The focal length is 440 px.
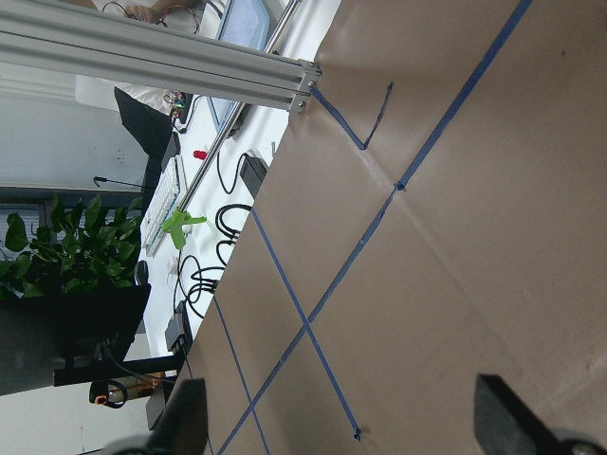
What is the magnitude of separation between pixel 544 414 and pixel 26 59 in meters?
0.56

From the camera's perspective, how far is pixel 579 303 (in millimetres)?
322

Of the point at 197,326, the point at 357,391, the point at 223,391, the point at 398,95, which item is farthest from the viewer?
the point at 197,326

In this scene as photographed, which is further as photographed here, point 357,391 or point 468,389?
point 357,391

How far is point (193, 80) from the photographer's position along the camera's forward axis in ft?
1.67

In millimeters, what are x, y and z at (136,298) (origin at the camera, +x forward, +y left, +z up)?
(1046, 402, -168)

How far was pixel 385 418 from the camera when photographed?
0.49 meters

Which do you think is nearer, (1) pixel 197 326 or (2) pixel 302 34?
(2) pixel 302 34

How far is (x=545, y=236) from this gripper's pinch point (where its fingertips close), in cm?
25.8

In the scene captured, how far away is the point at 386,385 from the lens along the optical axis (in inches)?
19.18

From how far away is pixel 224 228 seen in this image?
2.921ft

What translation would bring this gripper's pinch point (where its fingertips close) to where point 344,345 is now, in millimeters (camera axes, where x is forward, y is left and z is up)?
(387, -37, -89)

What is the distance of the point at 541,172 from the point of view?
345 millimetres

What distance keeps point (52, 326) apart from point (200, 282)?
34.4 centimetres

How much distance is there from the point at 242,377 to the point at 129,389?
70.8 centimetres

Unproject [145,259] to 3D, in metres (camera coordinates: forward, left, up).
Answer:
(1.611, 0.584, -0.116)

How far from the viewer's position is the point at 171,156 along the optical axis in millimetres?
1335

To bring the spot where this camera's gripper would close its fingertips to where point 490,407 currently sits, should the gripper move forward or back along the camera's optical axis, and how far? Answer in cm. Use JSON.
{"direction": "back", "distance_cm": 2.8}

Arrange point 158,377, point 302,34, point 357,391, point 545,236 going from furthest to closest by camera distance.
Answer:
point 158,377, point 302,34, point 357,391, point 545,236

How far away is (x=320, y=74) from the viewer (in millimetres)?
578

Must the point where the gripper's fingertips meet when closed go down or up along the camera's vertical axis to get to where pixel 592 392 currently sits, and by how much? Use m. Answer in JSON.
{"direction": "down", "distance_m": 0.061}

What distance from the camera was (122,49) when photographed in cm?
45.3

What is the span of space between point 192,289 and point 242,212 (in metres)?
0.28

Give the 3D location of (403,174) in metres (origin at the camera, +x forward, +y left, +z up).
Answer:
(0.465, -0.103, 0.056)

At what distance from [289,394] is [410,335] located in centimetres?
27.4

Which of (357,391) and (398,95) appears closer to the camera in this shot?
(398,95)

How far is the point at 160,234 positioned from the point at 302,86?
3.229 ft
